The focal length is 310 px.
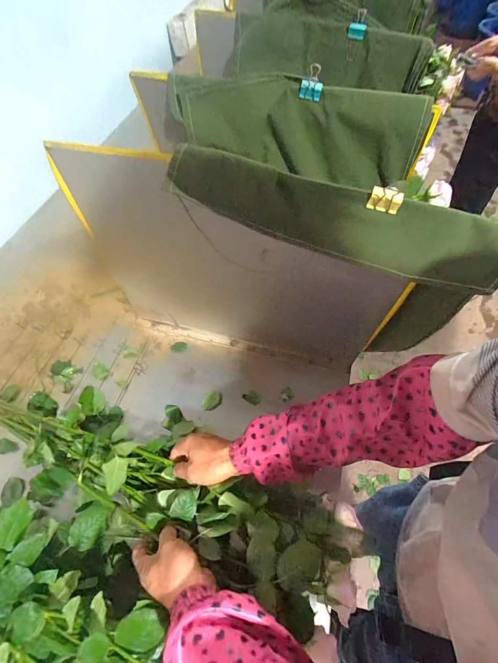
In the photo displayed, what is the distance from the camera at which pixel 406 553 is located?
43.0 centimetres

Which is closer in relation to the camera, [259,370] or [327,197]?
[327,197]

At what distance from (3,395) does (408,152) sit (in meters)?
0.887

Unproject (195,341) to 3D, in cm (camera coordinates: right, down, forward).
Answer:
(-12.0, 2.2, 69.5)

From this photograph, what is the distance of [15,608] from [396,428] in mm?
525

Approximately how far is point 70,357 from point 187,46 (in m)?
1.744

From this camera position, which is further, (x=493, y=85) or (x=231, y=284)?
(x=493, y=85)

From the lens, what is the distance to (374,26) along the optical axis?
580 millimetres

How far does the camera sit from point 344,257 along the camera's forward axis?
1.254ft

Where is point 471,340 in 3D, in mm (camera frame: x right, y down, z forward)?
(1093, 45, 1512)

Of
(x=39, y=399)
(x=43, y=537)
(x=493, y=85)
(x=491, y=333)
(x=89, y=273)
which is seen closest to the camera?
(x=43, y=537)

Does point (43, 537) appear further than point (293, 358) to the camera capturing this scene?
No

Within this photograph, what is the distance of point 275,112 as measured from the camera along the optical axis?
49.0cm

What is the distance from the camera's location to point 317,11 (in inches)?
22.74

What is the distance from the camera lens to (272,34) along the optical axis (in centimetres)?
64.1

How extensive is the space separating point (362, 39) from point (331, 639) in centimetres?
99.2

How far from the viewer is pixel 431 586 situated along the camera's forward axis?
1.225 feet

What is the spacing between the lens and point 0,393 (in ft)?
2.033

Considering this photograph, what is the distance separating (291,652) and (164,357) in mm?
505

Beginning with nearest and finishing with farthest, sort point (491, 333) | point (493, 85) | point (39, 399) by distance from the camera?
point (39, 399) → point (493, 85) → point (491, 333)

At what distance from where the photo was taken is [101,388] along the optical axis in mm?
641

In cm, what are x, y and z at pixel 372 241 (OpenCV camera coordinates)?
(14.9, -10.8, 37.2)

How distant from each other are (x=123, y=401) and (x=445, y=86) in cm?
122.4
